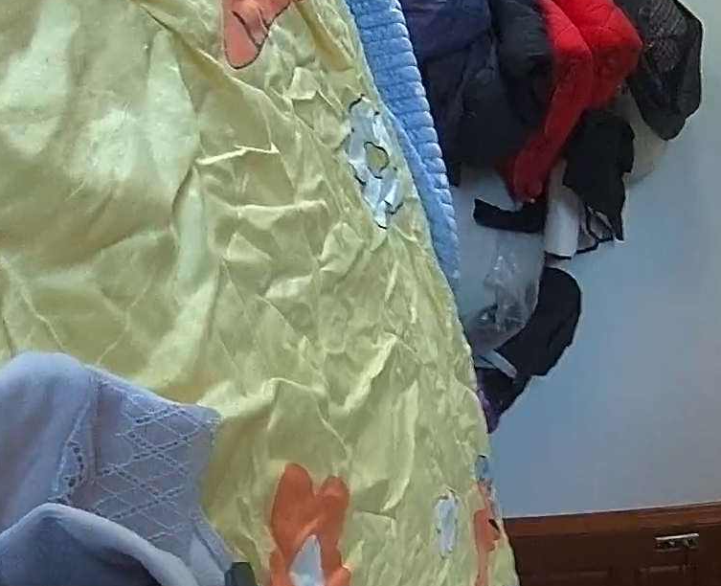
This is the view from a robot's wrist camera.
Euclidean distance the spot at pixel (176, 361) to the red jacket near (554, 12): 1.35 m
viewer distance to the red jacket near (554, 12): 1.35 m
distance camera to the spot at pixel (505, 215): 1.66 m
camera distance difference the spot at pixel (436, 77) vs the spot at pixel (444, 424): 0.78 m
